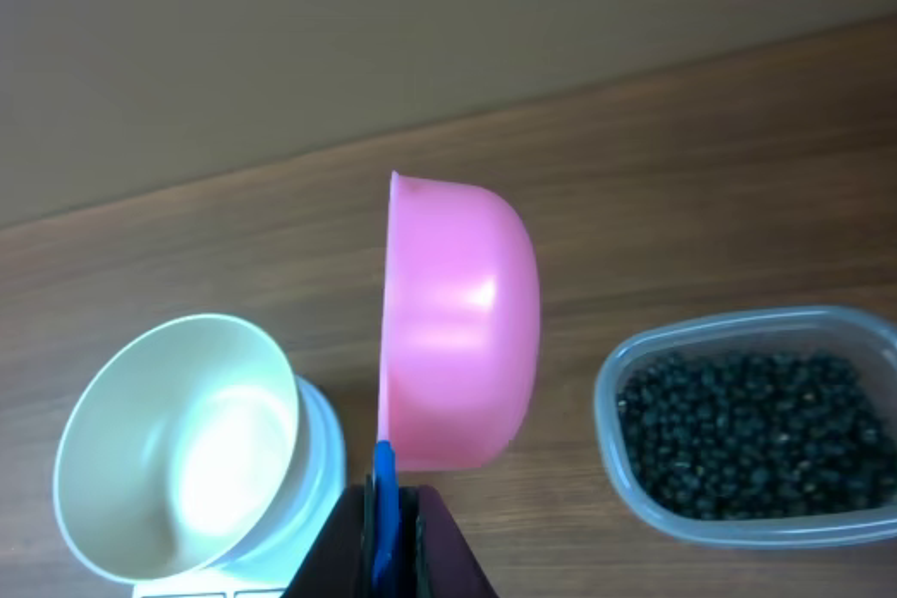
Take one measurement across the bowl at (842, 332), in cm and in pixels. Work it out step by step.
Actual size ~ 12.5 cm
Edge pixels: (771, 310), (771, 547)
Size in the image = 547 - 310 = 237 px
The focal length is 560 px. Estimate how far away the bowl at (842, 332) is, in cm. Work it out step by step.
Distance = focal length * actual size / size in the image = 560 * 12.5 / 237 = 29.5 cm
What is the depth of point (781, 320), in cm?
30.7
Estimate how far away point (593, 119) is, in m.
0.504
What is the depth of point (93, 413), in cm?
37.4
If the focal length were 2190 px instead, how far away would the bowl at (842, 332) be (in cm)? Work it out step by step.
Distance = focal length * actual size / size in the image = 2190 * 12.5 / 237 = 115.5 cm
